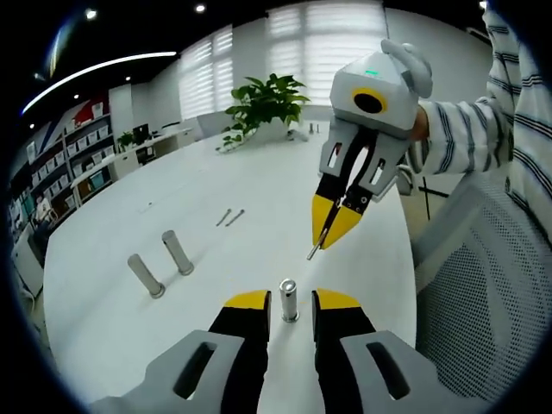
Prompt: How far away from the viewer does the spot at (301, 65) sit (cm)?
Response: About 191.7 cm.

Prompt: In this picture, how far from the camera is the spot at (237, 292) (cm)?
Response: Somewhere near 19.8 cm.

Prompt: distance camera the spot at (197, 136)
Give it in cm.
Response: Approximately 308.9 cm.

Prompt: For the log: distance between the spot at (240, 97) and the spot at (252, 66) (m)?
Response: The distance is about 2.197 m.

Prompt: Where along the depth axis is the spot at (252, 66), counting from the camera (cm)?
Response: Close to 216.3 cm.

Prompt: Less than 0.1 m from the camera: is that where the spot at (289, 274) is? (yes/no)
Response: No

